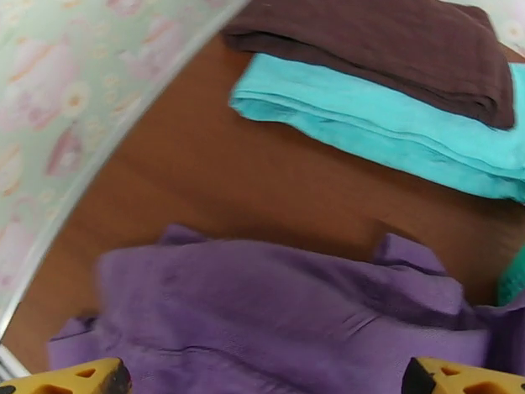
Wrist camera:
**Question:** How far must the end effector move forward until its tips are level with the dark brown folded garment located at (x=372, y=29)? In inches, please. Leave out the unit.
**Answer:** 13.3

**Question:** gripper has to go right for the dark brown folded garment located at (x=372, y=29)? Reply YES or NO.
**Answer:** YES

